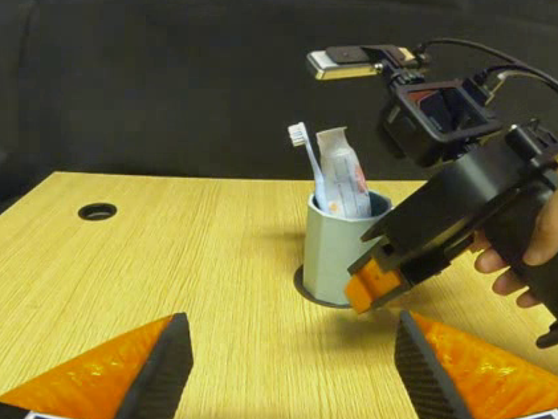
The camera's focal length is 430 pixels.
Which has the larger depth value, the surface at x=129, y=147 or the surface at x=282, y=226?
surface at x=129, y=147

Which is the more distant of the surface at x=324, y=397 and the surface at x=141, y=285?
surface at x=141, y=285

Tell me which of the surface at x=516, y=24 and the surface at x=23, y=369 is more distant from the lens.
surface at x=516, y=24

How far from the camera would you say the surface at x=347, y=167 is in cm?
36.3

